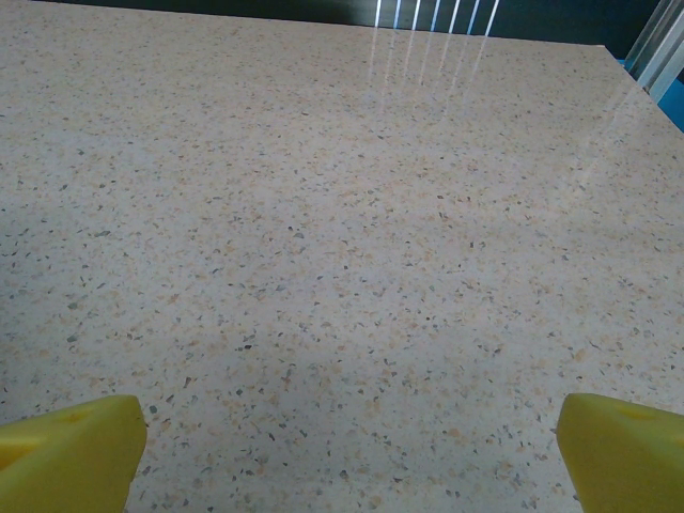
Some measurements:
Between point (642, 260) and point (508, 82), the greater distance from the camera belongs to point (508, 82).
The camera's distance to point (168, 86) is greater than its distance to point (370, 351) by 12cm.
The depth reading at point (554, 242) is 24cm.
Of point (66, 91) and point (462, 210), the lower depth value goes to point (462, 210).
